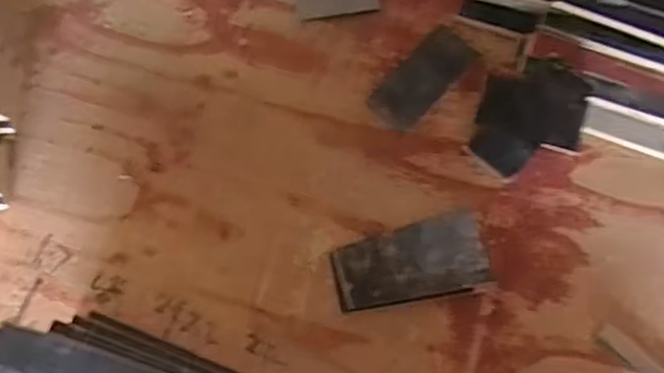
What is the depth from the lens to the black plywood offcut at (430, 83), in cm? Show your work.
Edges: (461, 36), (381, 119)
Real size across the view ~ 13.5 cm
Apparent size = sqrt((461 - 381)**2 + (119 - 36)**2) = 115 px
Focal length ~ 670 px
Distance = focal length * real size / apparent size = 670 * 13.5 / 115 = 78.7 cm
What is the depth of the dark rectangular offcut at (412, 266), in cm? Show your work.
Edges: (335, 282), (486, 247)
Real size across the view ~ 16.2 cm
Apparent size = sqrt((486 - 335)**2 + (282 - 247)**2) = 155 px
Distance = focal length * real size / apparent size = 670 * 16.2 / 155 = 70.0 cm
